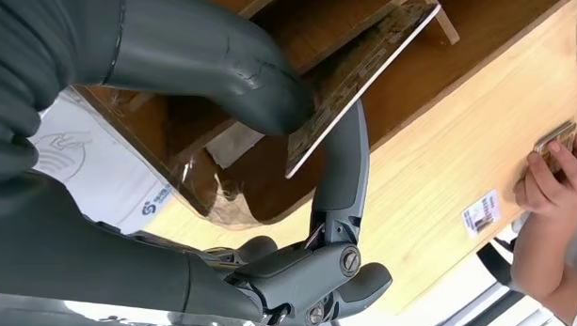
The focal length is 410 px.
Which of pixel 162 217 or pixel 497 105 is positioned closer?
pixel 162 217

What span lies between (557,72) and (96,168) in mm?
429

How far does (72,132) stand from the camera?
21.5 cm

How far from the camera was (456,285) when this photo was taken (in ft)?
9.086

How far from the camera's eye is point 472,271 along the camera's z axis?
2761 millimetres

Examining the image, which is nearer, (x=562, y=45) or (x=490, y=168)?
(x=562, y=45)

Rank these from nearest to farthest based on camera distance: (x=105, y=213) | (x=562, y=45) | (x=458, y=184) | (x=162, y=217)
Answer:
(x=105, y=213)
(x=162, y=217)
(x=562, y=45)
(x=458, y=184)

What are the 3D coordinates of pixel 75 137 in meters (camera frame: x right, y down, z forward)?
(-0.109, -0.013, 0.217)

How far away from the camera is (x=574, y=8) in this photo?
349 millimetres

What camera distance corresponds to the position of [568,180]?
47.4cm

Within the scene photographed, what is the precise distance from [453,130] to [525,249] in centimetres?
36.2

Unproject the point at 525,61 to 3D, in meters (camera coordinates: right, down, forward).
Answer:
(0.224, -0.096, 0.367)

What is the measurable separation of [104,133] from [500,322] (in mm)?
3916

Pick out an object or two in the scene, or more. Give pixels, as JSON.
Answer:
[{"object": "thin brown card", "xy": [361, 67]}]

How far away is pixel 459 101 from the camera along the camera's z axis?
36.6 cm

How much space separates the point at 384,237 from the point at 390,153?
129mm

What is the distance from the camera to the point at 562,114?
0.449 metres

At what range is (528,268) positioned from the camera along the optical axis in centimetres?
63.1
